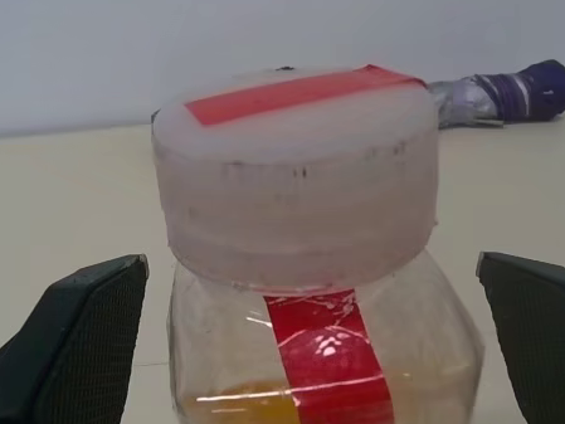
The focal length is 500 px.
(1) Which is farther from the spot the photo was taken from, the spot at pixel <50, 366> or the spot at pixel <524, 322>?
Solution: the spot at pixel <524, 322>
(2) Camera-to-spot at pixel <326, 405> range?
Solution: around 8.6 cm
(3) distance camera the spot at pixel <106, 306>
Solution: around 7.8 cm
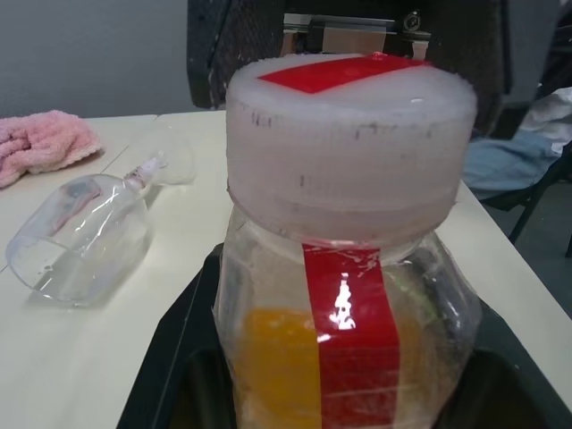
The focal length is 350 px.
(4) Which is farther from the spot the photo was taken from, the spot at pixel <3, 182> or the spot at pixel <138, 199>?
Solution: the spot at pixel <3, 182>
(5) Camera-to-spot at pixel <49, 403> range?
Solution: around 18.9 cm
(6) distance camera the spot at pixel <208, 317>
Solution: around 6.5 cm
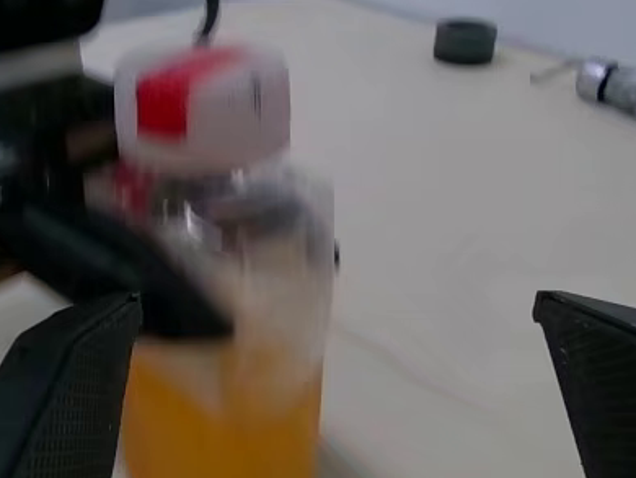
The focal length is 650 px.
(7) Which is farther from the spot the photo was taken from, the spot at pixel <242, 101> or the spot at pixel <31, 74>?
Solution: the spot at pixel <31, 74>
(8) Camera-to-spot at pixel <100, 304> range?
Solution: around 9.3 cm
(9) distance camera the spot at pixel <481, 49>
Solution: around 70.3 cm
